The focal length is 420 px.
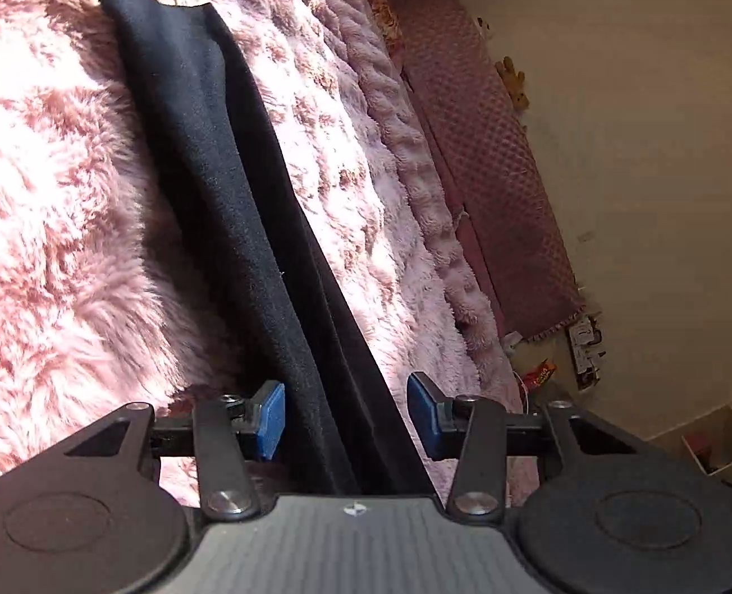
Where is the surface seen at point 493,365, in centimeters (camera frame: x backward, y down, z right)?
(-84.5, 14.5, 26.7)

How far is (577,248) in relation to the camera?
2.170m

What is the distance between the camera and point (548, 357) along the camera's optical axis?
2.083 m

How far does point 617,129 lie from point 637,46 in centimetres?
56.4

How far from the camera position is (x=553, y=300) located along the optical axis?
202.6cm

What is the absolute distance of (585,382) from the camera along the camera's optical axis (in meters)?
2.169

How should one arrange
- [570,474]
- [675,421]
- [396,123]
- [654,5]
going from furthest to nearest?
[675,421]
[654,5]
[396,123]
[570,474]

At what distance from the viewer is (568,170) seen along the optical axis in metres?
2.076

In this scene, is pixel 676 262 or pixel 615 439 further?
pixel 676 262

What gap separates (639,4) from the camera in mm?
1632

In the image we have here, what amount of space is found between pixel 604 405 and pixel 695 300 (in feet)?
2.969

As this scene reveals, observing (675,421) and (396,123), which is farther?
(675,421)

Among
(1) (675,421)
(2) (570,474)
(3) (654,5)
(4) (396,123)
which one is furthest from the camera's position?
(1) (675,421)

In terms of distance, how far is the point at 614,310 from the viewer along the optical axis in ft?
7.211

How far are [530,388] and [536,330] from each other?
1.089 feet

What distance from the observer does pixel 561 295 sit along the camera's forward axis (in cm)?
202.4

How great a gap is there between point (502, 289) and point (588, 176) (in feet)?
2.813

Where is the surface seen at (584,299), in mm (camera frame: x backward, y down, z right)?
(-2230, 25, 1280)

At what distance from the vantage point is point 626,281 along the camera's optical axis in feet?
7.015

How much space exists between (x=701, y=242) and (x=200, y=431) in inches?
110.47

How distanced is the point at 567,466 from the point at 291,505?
5.0cm

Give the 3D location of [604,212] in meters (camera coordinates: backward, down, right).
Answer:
(-2.080, -0.463, 1.366)

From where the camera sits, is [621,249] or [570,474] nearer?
[570,474]
